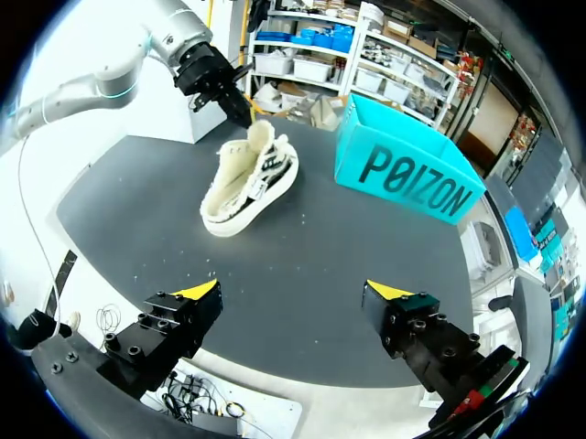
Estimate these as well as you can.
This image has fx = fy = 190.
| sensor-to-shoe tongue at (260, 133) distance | 31.8 cm |
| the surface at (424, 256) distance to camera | 34.3 cm |
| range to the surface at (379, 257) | 32.8 cm |
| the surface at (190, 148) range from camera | 45.3 cm |
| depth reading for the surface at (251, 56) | 169.5 cm |
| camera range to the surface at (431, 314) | 6.2 cm |
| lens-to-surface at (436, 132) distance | 48.5 cm |
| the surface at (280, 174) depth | 36.4 cm |
